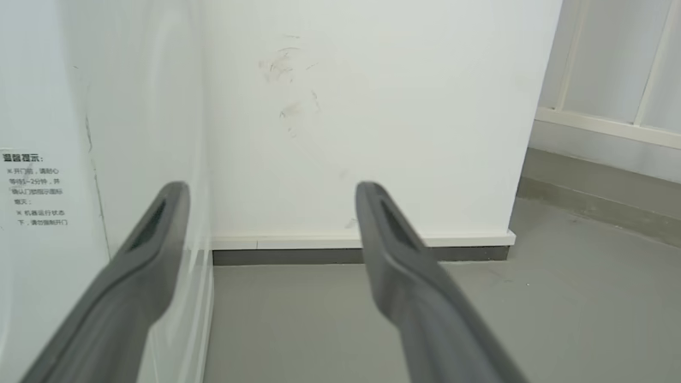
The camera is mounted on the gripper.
[request] What's the camera depth reading for the washer at (20, 38)?
[A] 0.097m [B] 0.182m
[reply] B
[request] From this vantage point, how far off is the surface at (269, 195)?
[A] 0.934m [B] 4.330m [C] 2.011m
[reply] A
[request] camera to the white wall at (363, 38) distance pls
[A] 0.239m [B] 0.441m [C] 0.815m
[reply] C
[request] For this image, determine the depth of the surface at (491, 256).
[A] 1.840m [B] 1.089m
[reply] B
[request] Range to the surface at (373, 321)?
[A] 0.419m [B] 0.870m [C] 1.807m
[reply] B
[request] How far off is the surface at (637, 139) from whoever took this picture?
[A] 0.645m [B] 1.383m
[reply] B
